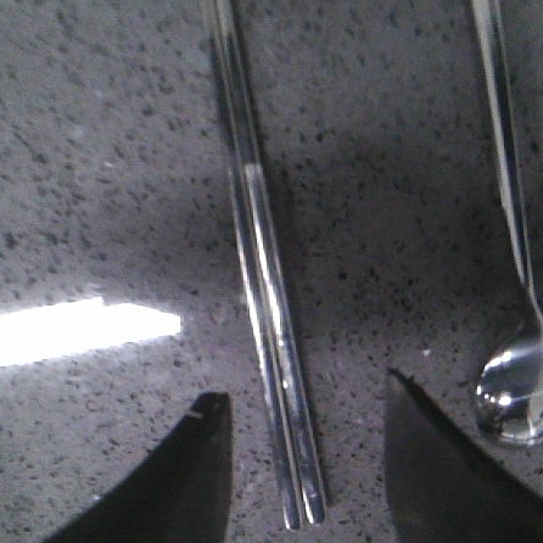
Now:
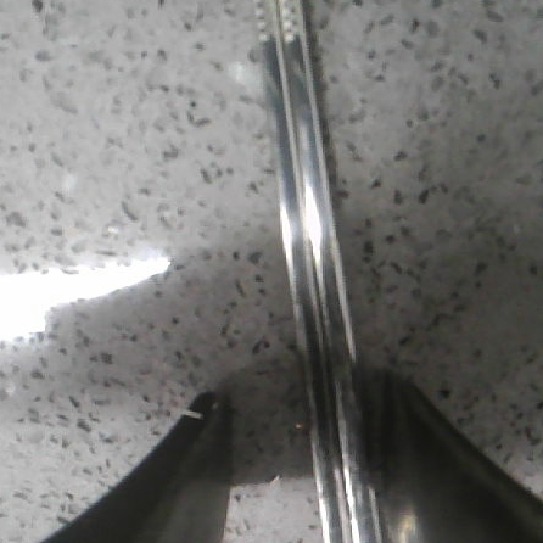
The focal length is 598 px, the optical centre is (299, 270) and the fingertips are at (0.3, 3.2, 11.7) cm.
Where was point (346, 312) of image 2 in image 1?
[270, 218]
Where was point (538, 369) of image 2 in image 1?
[406, 256]
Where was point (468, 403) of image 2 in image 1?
[359, 282]
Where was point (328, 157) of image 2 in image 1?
[253, 112]
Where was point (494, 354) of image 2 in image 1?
[375, 246]
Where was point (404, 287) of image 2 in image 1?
[310, 200]
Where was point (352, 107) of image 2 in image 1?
[268, 78]
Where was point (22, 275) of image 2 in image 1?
[43, 198]
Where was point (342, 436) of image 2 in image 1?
[271, 297]
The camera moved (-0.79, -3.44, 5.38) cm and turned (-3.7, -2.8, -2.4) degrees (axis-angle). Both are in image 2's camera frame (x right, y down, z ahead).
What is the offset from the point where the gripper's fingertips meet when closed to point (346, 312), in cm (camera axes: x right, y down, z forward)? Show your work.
In image 1: (270, 218)
Lens distortion: small
Without the rotation = (270, 218) rotated by (3.7, 2.8, 2.4) degrees = (302, 178)
Parallax in y = 178 − 312 = -134 px
Pixels from centre = 178 − 270 = -92 px
Depth = (focal length × move down − pixels from centre × move ahead) ÷ parallax = (598 × (-3.44) − (-92) × 5.38) ÷ (-134) = (-2057.12 − (-494.96)) ÷ (-134) = -1562.16 ÷ (-134) = 11.7 cm
Right of the camera = (x − centre x) × depth ÷ focal length = (346 − 299) × 11.7 ÷ 598 = 0.9 cm
Down from the camera = (y − centre y) × depth ÷ focal length = (312 − 270) × 11.7 ÷ 598 = 0.8 cm
Offset = (right, down, depth) − fingertips = (0.9, 0.8, 11.7) − (0.3, 3.2, 11.7) = (0.6, -2.4, 0.0) cm
Between the fingers? no
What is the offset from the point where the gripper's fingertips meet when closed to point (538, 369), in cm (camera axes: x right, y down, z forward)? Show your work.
In image 1: (406, 256)
Lens distortion: small
Without the rotation = (406, 256) rotated by (3.7, 2.8, 2.4) degrees = (438, 222)
Parallax in y = 222 − 369 = -147 px
Pixels from centre = 222 − 270 = -48 px
Depth = (focal length × move down − pixels from centre × move ahead) ÷ parallax = (598 × (-3.44) − (-48) × 5.38) ÷ (-147) = (-2057.12 − (-258.24)) ÷ (-147) = -1798.88 ÷ (-147) = 12.2 cm
Right of the camera = (x − centre x) × depth ÷ focal length = (538 − 299) × 12.2 ÷ 598 = 4.9 cm
Down from the camera = (y − centre y) × depth ÷ focal length = (369 − 270) × 12.2 ÷ 598 = 2.0 cm
Offset = (right, down, depth) − fingertips = (4.9, 2.0, 12.2) − (0.3, 3.2, 11.7) = (4.6, -1.2, 0.5) cm
Between the fingers? maybe
